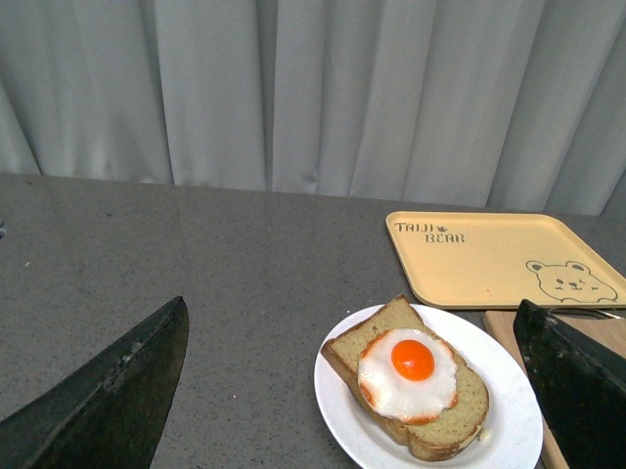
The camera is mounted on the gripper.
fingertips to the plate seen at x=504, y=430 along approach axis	5.1 inches.
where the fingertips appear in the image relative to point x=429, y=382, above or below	Above.
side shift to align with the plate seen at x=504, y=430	Right by 6.1 inches.
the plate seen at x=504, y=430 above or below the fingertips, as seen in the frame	Below.
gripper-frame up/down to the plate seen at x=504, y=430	Down by 9.6 inches.
